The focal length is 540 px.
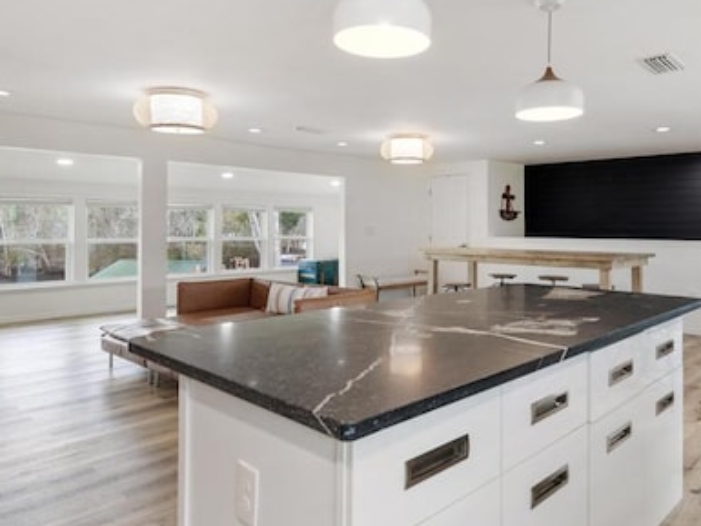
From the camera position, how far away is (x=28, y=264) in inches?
329

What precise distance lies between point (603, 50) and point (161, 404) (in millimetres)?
3762

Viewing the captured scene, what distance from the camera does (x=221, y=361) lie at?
4.56 feet

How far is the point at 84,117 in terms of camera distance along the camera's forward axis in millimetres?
5379

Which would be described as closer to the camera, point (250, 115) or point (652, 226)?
point (250, 115)

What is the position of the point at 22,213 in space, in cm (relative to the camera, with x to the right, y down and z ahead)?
(-463, -72, 824)

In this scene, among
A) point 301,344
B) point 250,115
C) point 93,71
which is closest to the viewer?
point 301,344

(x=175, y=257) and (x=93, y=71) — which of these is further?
(x=175, y=257)

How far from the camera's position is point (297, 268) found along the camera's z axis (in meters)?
10.5

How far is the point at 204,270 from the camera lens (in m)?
9.82

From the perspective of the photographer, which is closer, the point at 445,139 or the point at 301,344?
the point at 301,344

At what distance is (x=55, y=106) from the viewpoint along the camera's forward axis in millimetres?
4939

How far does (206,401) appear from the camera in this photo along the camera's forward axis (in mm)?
1372

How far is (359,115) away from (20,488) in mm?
3637

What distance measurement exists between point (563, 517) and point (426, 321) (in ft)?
2.48

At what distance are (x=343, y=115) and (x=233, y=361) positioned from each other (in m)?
3.91

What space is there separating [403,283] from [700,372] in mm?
4489

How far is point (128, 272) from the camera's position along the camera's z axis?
9351 mm

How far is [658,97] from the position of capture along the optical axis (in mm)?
3953

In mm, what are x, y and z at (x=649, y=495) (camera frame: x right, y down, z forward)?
(1160, 901, 1989)

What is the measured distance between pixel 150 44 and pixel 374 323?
223cm

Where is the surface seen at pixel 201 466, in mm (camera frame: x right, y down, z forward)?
(-361, 504, 1398)

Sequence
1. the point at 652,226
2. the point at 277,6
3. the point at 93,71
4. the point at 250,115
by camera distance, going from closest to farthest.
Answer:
the point at 277,6 → the point at 93,71 → the point at 250,115 → the point at 652,226
